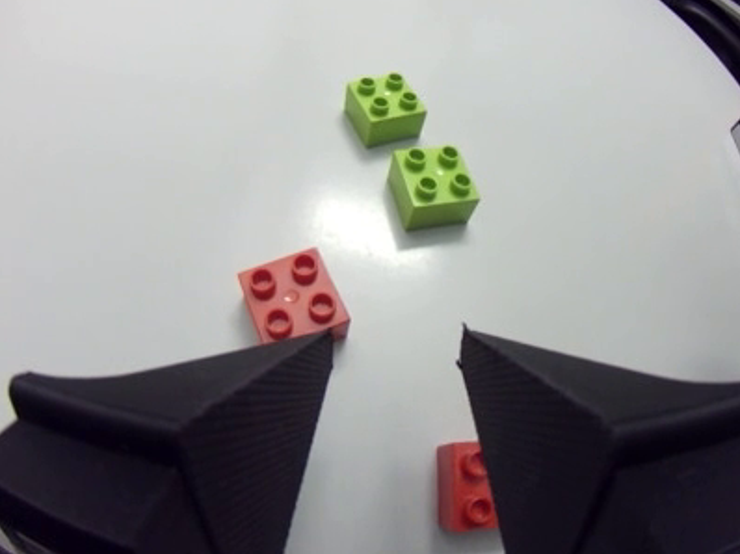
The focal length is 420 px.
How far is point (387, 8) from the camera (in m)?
0.292
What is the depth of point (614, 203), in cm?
22.2
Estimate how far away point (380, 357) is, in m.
0.154
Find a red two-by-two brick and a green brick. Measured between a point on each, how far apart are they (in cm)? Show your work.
Red two-by-two brick: at (290, 296), depth ≈ 14.1 cm
Green brick: at (436, 194), depth ≈ 17.7 cm
Offset in the image plane ≈ 6.5 cm
Depth offset = 17.7 - 14.1 = 3.6 cm
Total distance = √(offset in the image plane² + depth offset²) = √(6.5² + 3.6²) = 7.4 cm
